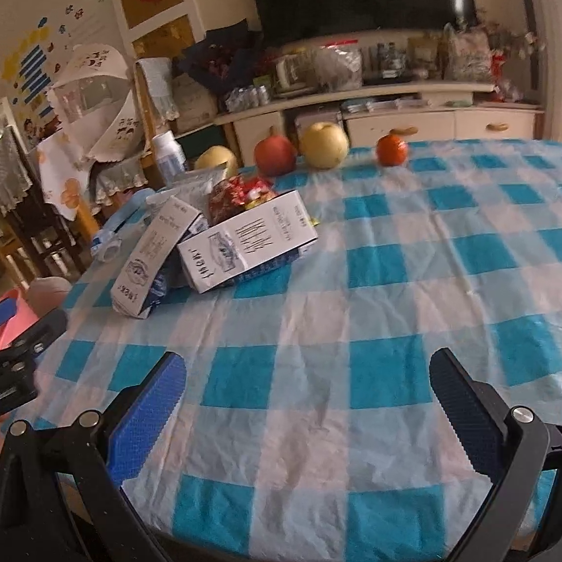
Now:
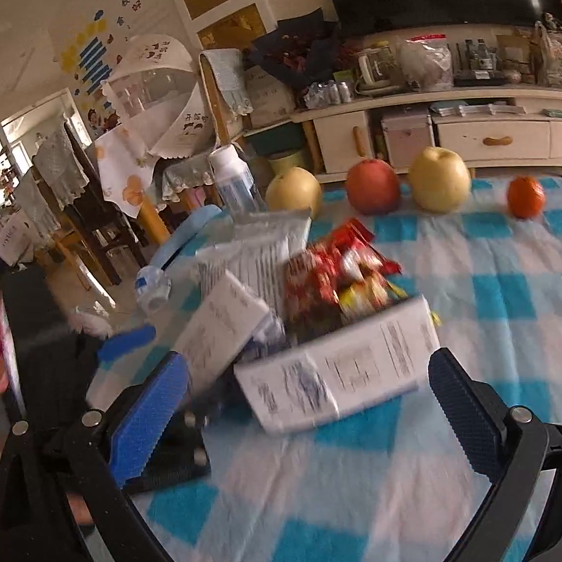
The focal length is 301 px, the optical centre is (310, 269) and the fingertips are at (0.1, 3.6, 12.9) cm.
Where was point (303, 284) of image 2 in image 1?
[221, 199]
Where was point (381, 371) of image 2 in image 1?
[272, 237]
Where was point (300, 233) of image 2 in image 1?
[219, 176]
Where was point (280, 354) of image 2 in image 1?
[206, 230]
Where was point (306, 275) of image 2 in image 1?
[222, 194]
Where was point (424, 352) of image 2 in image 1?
[299, 225]
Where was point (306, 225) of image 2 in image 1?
[224, 172]
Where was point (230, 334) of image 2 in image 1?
[174, 229]
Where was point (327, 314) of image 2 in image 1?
[237, 211]
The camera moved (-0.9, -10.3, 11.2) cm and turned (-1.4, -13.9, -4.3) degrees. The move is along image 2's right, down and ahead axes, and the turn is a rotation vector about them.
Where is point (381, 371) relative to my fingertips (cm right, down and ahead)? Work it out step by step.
Same point in image 1: (272, 237)
Lens distortion: small
Corrected for the turn = (272, 237) rotated by (1.4, 13.9, 4.3) degrees = (348, 230)
Parallax in y = 230 - 371 = -141 px
Pixels from centre = 230 - 269 = -39 px
Depth = (focal length * move down - pixels from centre * move ahead) / parallax = (301 * (-10.3) - (-39) * 11.2) / (-141) = (-3100.3 - (-436.8)) / (-141) = -2663.5 / (-141) = 18.9 cm
Right of the camera: about 4.7 cm
Down from the camera: about 6.8 cm
Offset = (right, down, depth) - fingertips = (4.7, 6.8, 18.9) - (0.1, 3.6, 12.9) = (4.6, 3.2, 6.0) cm
Would closing now pinch that exact spot? no
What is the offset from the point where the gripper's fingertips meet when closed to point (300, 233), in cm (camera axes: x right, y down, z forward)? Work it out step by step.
Same point in image 1: (219, 176)
Lens distortion: too large to triangulate
Depth by eye: about 27.8 cm
Right of the camera = (x - centre x) * depth / focal length = (300 - 310) * 27.8 / 301 = -0.9 cm
Down from the camera = (y - centre y) * depth / focal length = (233 - 269) * 27.8 / 301 = -3.3 cm
Offset = (right, down, depth) - fingertips = (-0.9, -3.3, 27.8) - (0.1, 3.6, 12.9) = (-1.0, -6.9, 14.9) cm
Would closing now pinch that exact spot? no
